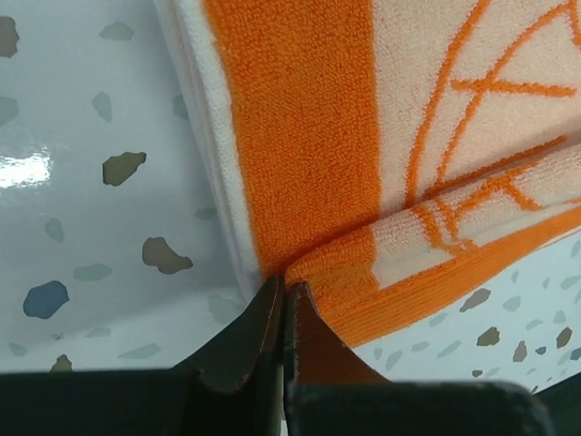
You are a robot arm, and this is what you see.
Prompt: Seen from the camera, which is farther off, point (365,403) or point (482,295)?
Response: Point (482,295)

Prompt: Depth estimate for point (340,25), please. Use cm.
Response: 12.4 centimetres

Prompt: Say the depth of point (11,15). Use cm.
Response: 10.9 centimetres

